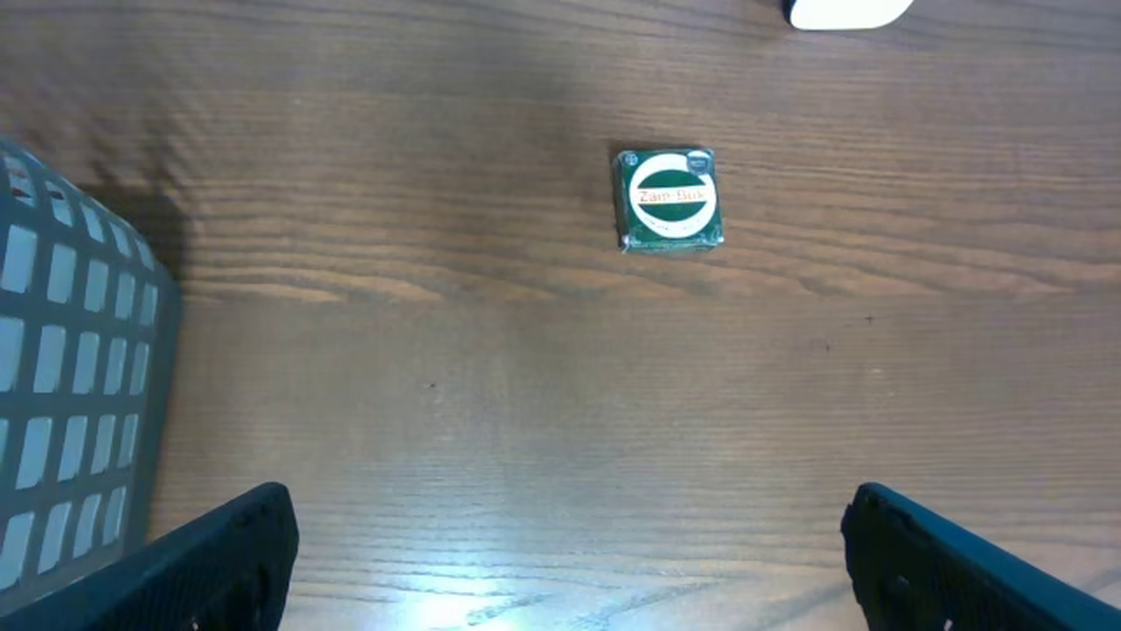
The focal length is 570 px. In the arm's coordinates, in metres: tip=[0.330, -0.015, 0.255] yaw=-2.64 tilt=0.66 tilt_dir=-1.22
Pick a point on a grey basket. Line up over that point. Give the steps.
Grey basket: pixel (88, 288)
Where the gripper would land: (516, 453)
Error right in the image ≈ -0.193 m
Error up in the image ≈ 0.074 m
Image right, in the arm's axes = (cos(yaw), sin(yaw)) = (cos(-2.64), sin(-2.64)) = (-0.877, -0.481)
Image up, in the arm's axes = (-sin(yaw), cos(yaw)) = (0.481, -0.877)
Move = error right × image right + error up × image up = -0.193 × (-0.877, -0.481) + 0.074 × (0.481, -0.877) = (0.205, 0.028) m
New position = tip + move = (0.330, -0.015) + (0.205, 0.028) = (0.535, 0.013) m
Length of the move = √(0.205² + 0.028²) = 0.207 m
Lined up before moving (within 0.02 m)? 0.207 ≥ 0.02, so no
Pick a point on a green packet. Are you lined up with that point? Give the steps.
Green packet: pixel (668, 200)
Where the gripper would land: (516, 453)
Error right in the image ≈ 0.093 m
Error up in the image ≈ 0.160 m
Image right, in the arm's axes = (cos(yaw), sin(yaw)) = (cos(-2.64), sin(-2.64)) = (-0.877, -0.481)
Image up, in the arm's axes = (-sin(yaw), cos(yaw)) = (0.481, -0.877)
Move = error right × image right + error up × image up = 0.093 × (-0.877, -0.481) + 0.160 × (0.481, -0.877) = (-0.005, -0.185) m
New position = tip + move = (0.330, -0.015) + (-0.005, -0.185) = (0.325, -0.200) m
Length of the move = √((-0.005)² + (-0.185)²) = 0.185 m
Lined up (within 0.02 m)? 0.185 ≥ 0.02, so no
